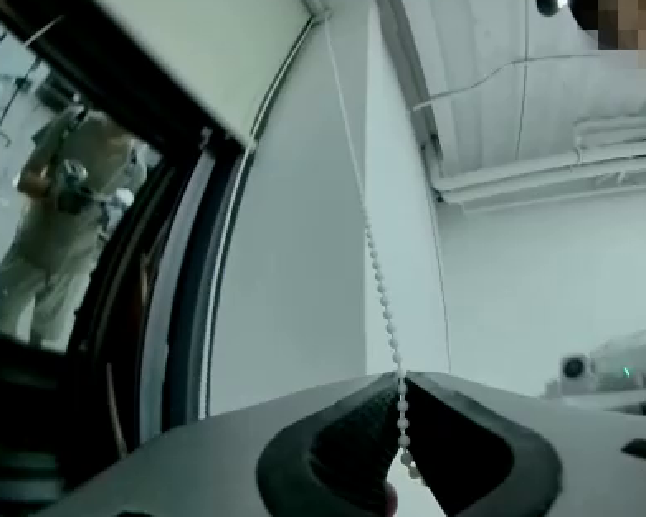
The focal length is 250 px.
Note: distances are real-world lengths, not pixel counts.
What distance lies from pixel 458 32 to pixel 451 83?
306 mm

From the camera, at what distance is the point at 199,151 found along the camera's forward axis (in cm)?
42.1

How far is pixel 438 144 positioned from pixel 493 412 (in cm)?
182.1

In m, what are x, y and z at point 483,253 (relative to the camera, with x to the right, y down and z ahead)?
(1.115, -0.033, 1.521)

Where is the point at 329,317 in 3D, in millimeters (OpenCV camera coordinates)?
(6, 62, 263)

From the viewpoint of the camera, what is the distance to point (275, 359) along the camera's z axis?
0.285 m

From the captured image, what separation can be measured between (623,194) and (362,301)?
97.63 inches

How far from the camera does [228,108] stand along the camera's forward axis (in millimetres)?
425

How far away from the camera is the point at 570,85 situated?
834mm

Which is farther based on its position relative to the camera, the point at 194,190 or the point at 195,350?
the point at 194,190

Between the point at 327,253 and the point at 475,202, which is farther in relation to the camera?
the point at 475,202

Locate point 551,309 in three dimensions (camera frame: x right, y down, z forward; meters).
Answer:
(1.434, 0.354, 1.162)

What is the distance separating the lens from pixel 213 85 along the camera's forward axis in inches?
15.45

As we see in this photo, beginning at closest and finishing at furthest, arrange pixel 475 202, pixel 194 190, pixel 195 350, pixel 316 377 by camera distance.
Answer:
pixel 316 377 < pixel 195 350 < pixel 194 190 < pixel 475 202

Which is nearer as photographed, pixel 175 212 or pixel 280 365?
pixel 280 365

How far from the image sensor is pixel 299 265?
1.017 feet

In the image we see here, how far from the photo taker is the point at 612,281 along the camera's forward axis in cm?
96.7

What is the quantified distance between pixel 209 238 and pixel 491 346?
1623mm

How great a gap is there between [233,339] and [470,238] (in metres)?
1.756

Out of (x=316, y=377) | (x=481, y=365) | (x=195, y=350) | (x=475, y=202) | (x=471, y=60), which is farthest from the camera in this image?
(x=475, y=202)

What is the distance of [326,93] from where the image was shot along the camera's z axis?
0.441 metres

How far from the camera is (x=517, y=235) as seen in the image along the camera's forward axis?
4.687ft

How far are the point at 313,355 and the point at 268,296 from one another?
0.100 meters
